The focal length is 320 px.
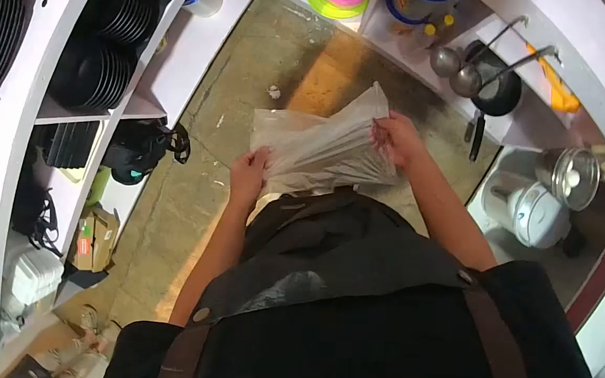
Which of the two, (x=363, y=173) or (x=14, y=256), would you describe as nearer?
(x=363, y=173)

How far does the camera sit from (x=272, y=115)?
594 millimetres

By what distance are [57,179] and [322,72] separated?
42.19 inches

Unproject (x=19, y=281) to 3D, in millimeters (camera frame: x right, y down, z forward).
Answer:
(-975, 363, 781)

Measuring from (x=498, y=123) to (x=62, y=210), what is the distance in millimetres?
1686

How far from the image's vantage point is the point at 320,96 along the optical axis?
1252mm

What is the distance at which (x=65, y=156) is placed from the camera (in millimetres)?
754

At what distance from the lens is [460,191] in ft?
4.286

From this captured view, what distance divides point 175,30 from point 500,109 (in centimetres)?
132.6

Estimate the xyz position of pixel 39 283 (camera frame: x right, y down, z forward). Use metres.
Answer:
(-0.920, 0.374, 0.838)

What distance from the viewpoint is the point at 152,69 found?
1094mm

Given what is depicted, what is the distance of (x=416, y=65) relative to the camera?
1103mm

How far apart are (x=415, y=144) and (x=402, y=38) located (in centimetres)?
77.5

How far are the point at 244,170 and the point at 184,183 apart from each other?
3.033 feet

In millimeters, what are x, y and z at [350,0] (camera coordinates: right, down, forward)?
(188, -637, 967)

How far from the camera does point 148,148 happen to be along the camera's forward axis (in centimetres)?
108.7

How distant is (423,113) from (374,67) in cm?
26.7

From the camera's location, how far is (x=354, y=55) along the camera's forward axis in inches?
47.74

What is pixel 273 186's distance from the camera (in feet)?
1.778
